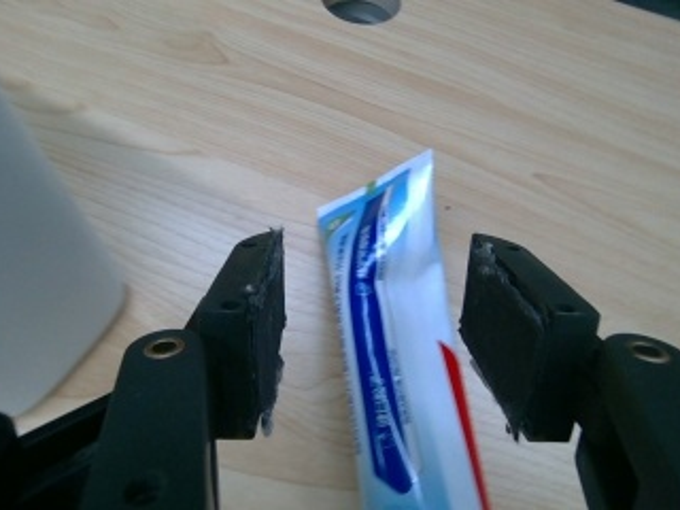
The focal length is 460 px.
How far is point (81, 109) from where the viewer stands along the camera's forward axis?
22.5cm

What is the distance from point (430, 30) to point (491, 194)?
0.120 m

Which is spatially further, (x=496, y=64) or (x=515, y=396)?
(x=496, y=64)

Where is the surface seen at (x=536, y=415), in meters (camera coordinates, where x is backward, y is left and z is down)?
(-0.079, -0.034, 0.027)

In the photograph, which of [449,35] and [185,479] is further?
[449,35]

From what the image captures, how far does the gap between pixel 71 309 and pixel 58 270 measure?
19 mm

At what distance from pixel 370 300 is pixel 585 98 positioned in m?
0.196

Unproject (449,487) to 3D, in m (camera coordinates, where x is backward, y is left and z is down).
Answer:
(-0.129, -0.031, 0.065)

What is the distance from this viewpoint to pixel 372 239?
163mm

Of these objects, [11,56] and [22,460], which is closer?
[22,460]

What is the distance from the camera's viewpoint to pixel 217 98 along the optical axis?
236 mm

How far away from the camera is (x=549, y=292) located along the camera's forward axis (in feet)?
0.259

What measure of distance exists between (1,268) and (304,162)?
0.442ft

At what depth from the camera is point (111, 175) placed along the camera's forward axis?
209mm

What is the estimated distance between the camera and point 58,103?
226mm

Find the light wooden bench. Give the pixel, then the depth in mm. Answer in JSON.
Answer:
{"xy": [576, 137], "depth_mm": 246}

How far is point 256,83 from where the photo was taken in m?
0.243

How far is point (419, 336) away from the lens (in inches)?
6.10
